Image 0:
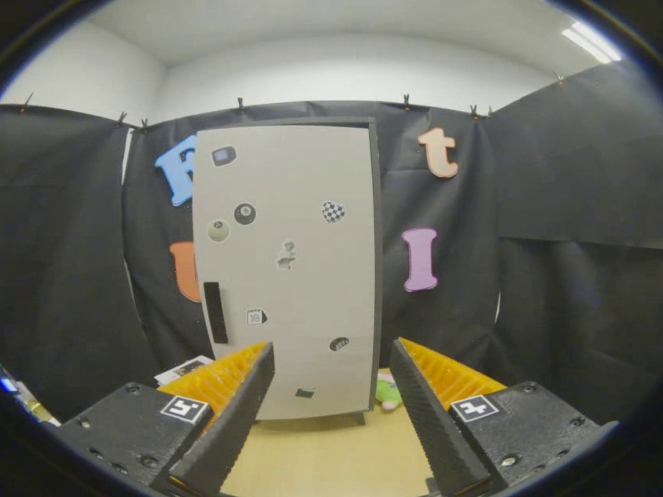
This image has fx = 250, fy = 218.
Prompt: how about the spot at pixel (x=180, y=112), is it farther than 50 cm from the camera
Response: Yes

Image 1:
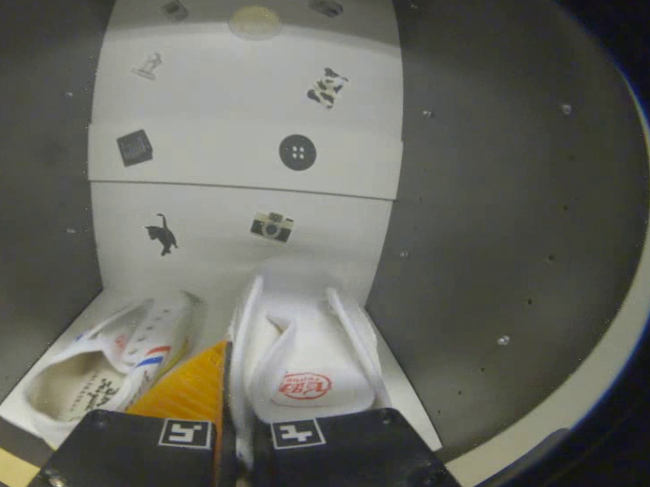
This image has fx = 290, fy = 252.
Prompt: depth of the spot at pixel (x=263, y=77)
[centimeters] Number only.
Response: 23.9

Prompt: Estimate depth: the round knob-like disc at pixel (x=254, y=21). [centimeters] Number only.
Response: 21.1

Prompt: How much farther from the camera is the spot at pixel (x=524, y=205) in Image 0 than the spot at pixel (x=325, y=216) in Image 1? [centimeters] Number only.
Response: 50.0

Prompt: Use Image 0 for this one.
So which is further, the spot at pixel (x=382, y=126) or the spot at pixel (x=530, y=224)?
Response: spot at pixel (x=382, y=126)

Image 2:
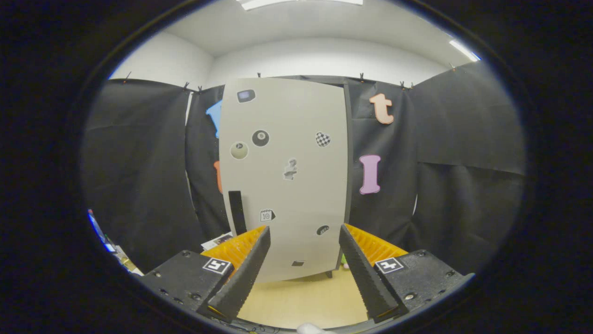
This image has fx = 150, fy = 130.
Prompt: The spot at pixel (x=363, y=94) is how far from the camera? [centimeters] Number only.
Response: 91.1

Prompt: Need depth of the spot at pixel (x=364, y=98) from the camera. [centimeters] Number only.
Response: 91.3

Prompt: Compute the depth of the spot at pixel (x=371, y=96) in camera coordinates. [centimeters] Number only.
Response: 90.1

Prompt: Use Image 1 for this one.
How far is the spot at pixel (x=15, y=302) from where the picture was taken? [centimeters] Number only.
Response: 11.9

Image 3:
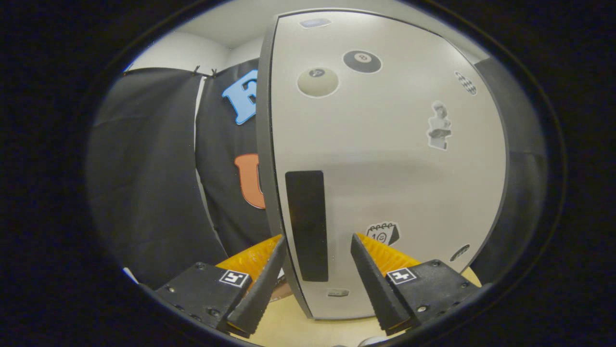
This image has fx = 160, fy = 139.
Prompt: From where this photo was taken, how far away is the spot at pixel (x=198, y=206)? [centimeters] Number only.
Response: 78.1

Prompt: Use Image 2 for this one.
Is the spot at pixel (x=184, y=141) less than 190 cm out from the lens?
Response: Yes

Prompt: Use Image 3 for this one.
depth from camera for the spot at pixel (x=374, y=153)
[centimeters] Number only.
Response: 14.8

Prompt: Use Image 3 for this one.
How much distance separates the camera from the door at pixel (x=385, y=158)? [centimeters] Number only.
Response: 14.7

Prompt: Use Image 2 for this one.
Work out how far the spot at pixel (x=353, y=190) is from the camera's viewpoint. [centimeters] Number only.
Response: 98.8

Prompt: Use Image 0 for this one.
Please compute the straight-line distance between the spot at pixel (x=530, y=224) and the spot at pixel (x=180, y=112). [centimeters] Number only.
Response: 186.8

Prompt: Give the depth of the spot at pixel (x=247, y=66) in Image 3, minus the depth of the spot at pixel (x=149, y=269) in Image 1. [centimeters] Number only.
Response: 42.0

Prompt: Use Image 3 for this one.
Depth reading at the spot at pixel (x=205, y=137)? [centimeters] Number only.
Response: 83.3

